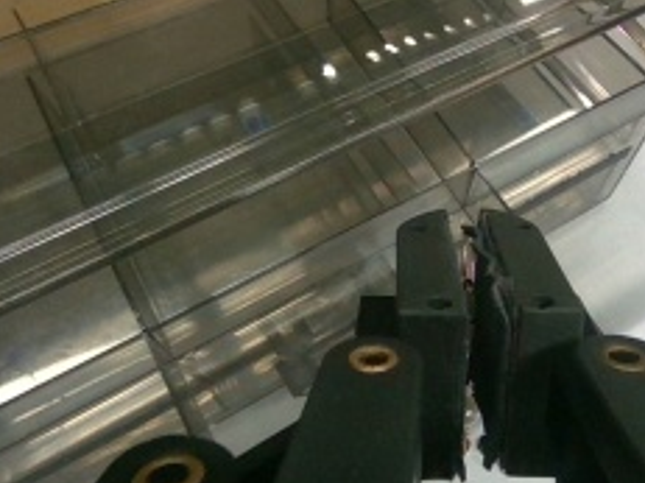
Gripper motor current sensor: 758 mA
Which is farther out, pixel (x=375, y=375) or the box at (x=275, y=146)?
The box at (x=275, y=146).
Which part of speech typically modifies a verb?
An adverb
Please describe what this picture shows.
A black two-fingered gripper is positioned in front of a transparent container with several compartments, resting on a pale surface.
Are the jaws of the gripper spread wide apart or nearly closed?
Nearly closed
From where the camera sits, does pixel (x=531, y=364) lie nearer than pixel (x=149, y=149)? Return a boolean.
True
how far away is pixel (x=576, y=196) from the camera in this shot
19.2 cm.
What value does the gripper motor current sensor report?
758 mA
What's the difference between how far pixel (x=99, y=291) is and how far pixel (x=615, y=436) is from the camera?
15.6 cm.
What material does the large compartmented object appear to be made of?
Clear plastic
